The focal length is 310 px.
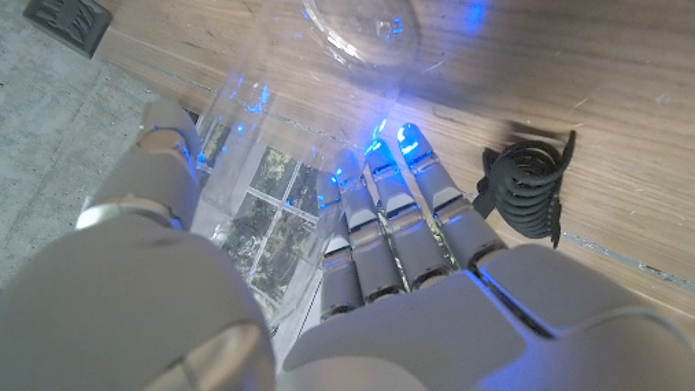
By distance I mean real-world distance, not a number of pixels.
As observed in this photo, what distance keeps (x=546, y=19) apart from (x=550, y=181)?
0.07 m

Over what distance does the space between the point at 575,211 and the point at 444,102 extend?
0.13 meters

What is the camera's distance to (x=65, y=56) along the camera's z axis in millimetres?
697

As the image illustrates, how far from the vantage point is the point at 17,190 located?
739 millimetres

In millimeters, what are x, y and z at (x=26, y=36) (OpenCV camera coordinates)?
(-582, -263, 646)

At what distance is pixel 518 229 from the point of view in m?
0.20

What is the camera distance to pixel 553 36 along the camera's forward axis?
0.349 ft

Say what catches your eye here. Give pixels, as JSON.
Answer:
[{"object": "transparent bottle", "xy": [239, 146]}]

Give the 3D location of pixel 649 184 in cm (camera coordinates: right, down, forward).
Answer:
(15.3, -0.5, 14.2)

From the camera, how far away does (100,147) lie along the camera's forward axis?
83.1 centimetres

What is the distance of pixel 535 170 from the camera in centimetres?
14.5

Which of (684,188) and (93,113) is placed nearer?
(684,188)

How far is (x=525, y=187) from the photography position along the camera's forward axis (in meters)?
0.15

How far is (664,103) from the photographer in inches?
4.05

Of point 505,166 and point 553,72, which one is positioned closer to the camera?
point 553,72

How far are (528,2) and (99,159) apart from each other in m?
1.00

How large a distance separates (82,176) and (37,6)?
23.59 inches

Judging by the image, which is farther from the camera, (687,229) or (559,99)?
(687,229)
